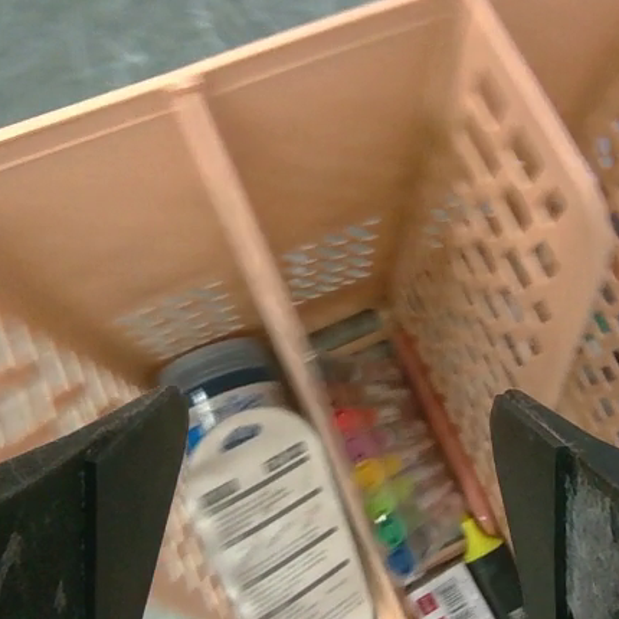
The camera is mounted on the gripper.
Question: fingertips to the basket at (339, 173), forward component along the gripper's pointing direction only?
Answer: The gripper's remaining advance to be level with the basket at (339, 173) is 11.7cm.

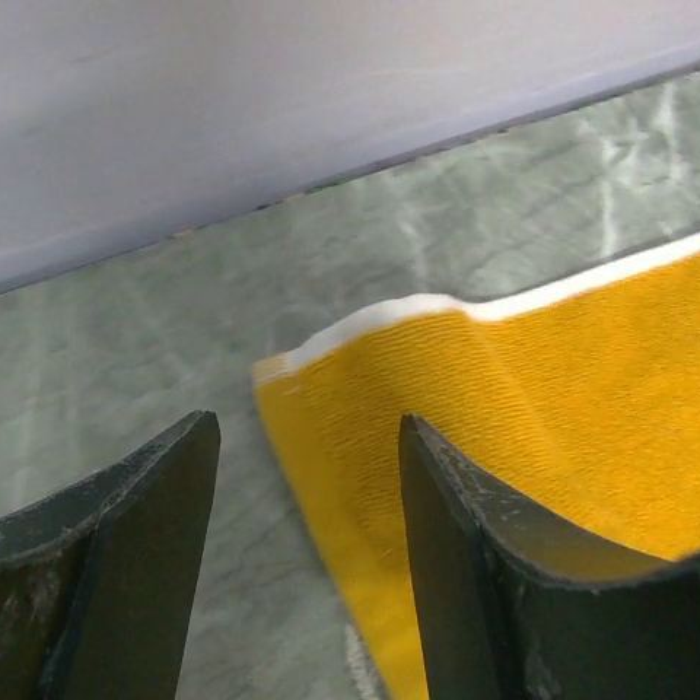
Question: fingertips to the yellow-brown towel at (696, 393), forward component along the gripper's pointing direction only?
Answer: The gripper's remaining advance to be level with the yellow-brown towel at (696, 393) is 3.1cm.

